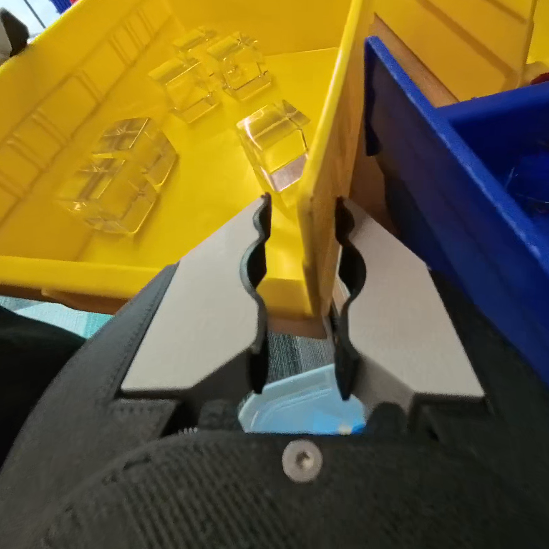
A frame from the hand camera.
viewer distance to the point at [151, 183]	24.3 centimetres
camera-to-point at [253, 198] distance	22.3 centimetres
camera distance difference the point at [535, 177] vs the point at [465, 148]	8.0 centimetres
